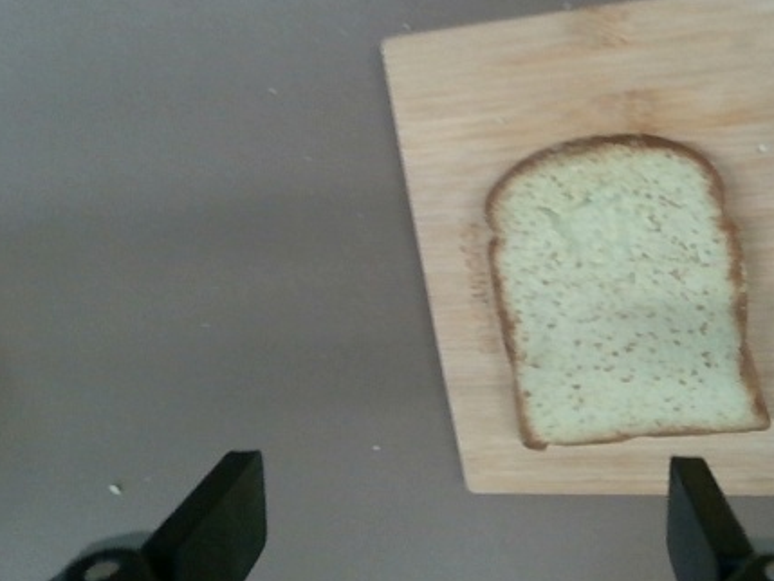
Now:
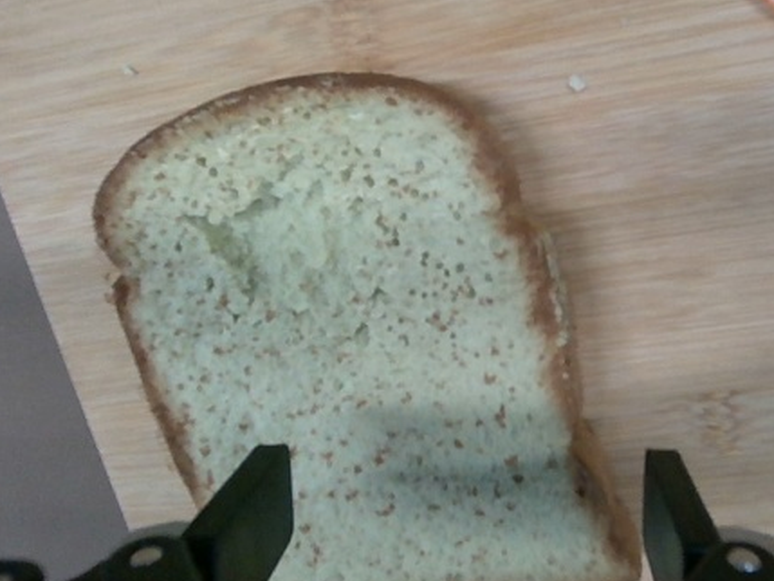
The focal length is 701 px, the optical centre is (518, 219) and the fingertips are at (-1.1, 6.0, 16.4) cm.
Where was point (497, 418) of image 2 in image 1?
[701, 329]
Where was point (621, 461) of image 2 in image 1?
[761, 362]
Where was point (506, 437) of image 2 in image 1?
[704, 340]
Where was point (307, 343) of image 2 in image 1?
[598, 281]
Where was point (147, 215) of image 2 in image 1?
[516, 205]
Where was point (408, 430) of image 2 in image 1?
[649, 333]
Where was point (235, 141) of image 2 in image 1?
[575, 169]
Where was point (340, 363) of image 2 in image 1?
[615, 293]
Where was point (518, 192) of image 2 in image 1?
[727, 206]
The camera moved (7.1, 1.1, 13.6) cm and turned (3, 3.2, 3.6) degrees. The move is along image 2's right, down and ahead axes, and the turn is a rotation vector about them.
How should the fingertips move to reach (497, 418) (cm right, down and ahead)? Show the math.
In image 1: (701, 329)
Lens distortion: small
Corrected for the turn = (701, 329) rotated by (-3, -3.2, -3.6) degrees = (669, 355)
Parallax in x = 669 - 497 = 172 px
Pixels from centre = 669 - 518 = 151 px
Depth = (focal length × move right - pixels from centre × move ahead) / parallax = (701 × 7.1 - 151 × 13.6) / 172 = (4977.1 - 2053.6) / 172 = 2923.5 / 172 = 17.0 cm
Right of the camera = (x - centre x) × depth / focal length = (497 - 518) × 17.0 / 701 = -0.5 cm
Down from the camera = (y - centre y) × depth / focal length = (418 - 219) × 17.0 / 701 = 4.8 cm
Offset = (right, down, depth) - fingertips = (-0.5, 4.8, 17.0) - (-1.1, 6.0, 16.4) = (0.6, -1.2, 0.6) cm
Would closing now pinch that exact spot? maybe
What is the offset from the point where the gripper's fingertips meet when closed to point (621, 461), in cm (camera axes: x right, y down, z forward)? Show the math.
In image 1: (761, 362)
Lens distortion: small
Corrected for the turn = (761, 362) rotated by (-3, -3.2, -3.6) degrees = (730, 383)
Parallax in x = 730 - 621 = 109 px
Pixels from centre = 730 - 518 = 212 px
Depth = (focal length × move right - pixels from centre × move ahead) / parallax = (701 × 7.1 - 212 × 13.6) / 109 = (4977.1 - 2883.2) / 109 = 2093.9 / 109 = 19.2 cm
Right of the camera = (x - centre x) × depth / focal length = (621 - 518) × 19.2 / 701 = 2.8 cm
Down from the camera = (y - centre y) × depth / focal length = (461 - 219) × 19.2 / 701 = 6.6 cm
Offset = (right, down, depth) - fingertips = (2.8, 6.6, 19.2) - (-1.1, 6.0, 16.4) = (3.9, 0.6, 2.8) cm
Would closing now pinch that exact spot? no
